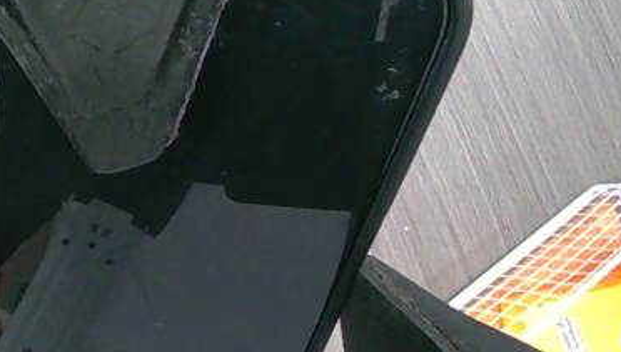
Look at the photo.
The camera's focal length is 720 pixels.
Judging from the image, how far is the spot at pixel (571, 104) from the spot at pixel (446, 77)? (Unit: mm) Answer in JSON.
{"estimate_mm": 478}
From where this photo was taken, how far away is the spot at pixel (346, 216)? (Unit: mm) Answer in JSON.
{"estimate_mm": 131}
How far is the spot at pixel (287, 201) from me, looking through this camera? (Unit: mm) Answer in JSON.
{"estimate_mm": 127}
